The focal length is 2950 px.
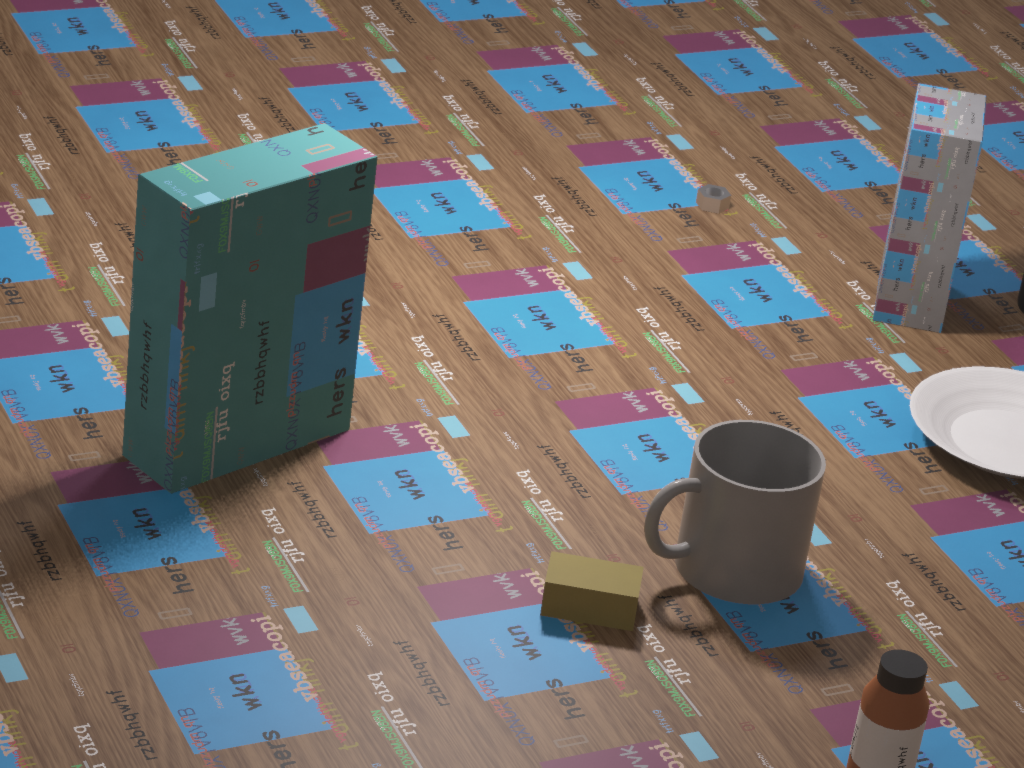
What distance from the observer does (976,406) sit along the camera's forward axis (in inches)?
90.79

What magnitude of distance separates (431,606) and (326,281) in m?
0.252

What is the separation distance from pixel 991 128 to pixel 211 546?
105.0 cm

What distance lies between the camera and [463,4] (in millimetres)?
2873

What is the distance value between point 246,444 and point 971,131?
64.7 cm

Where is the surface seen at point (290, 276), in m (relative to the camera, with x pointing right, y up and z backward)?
(-0.155, 0.075, -2.059)

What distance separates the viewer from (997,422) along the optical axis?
2.291 m

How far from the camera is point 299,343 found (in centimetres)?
209.8

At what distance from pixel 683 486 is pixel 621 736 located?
0.201 meters

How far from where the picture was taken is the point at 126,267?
2.350m

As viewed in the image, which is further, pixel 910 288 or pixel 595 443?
pixel 910 288

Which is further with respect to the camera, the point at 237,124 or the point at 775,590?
the point at 237,124

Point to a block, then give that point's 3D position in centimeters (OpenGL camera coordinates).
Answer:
(591, 591), at (5.4, -14.0, -198.9)

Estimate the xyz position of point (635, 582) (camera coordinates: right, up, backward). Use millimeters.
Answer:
(84, -135, -2002)

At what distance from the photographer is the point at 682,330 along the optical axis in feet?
7.766

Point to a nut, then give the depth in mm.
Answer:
[713, 198], 2545 mm

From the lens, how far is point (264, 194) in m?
2.004

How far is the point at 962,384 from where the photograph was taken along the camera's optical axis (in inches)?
91.06

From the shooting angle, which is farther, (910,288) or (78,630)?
(910,288)
